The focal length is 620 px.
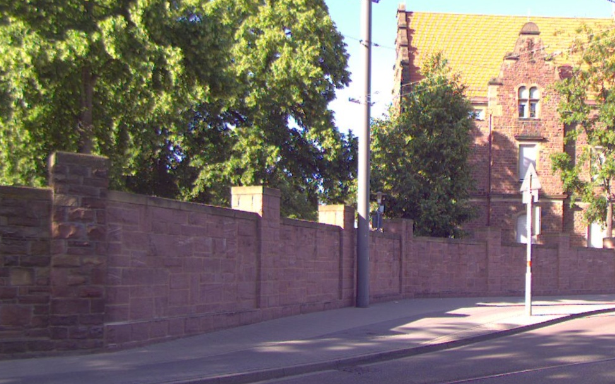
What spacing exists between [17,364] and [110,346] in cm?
140

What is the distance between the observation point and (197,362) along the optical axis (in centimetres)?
812

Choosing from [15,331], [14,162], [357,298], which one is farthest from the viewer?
[14,162]

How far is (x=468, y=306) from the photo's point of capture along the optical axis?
16.8m

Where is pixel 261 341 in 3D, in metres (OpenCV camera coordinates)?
(-0.74, 2.32, 9.97)

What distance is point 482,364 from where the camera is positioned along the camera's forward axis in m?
8.74

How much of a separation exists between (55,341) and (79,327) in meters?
0.36

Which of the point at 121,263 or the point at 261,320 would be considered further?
the point at 261,320

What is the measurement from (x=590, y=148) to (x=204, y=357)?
3564 cm

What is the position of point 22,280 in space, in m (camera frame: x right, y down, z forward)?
(-3.93, 1.21, 8.97)

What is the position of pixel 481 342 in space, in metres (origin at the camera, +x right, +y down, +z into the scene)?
(3.24, 2.68, 11.10)

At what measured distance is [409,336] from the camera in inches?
433

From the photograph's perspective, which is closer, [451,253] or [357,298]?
[357,298]

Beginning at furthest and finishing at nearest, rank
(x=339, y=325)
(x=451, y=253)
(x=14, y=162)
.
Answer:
(x=14, y=162)
(x=451, y=253)
(x=339, y=325)

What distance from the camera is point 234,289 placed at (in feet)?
40.5

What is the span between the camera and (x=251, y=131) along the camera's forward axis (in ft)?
108

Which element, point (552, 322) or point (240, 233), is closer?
point (240, 233)

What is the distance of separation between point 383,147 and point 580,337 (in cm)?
1547

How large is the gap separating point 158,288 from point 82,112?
969cm

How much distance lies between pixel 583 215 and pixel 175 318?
127 feet

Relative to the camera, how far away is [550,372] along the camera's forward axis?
8.21 m

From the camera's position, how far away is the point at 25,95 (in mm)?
16142

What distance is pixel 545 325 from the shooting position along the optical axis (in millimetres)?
13886
